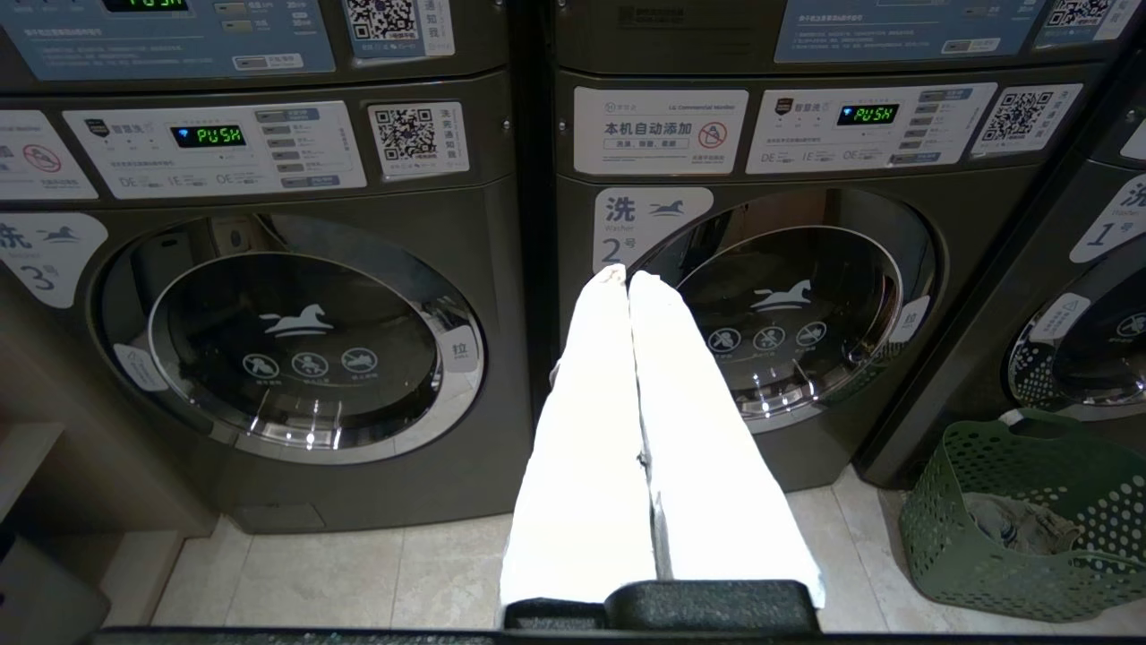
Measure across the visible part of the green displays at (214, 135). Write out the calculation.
Actual span ≈ 7.2 cm
Edges: (174, 137), (243, 135)
Span in the image = √((243 − 174)² + (137 − 135)²) = 69 px
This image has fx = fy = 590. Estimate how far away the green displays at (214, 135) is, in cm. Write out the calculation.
Distance = focal length × actual span / span in the image = 590 × 7.2 / 69 = 61.6 cm
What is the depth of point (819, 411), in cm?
111.6
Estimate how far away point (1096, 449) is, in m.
1.14
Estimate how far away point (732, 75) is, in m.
0.63
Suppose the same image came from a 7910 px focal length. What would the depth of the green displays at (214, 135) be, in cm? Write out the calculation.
Distance = focal length × actual span / span in the image = 7910 × 7.2 / 69 = 825.4 cm
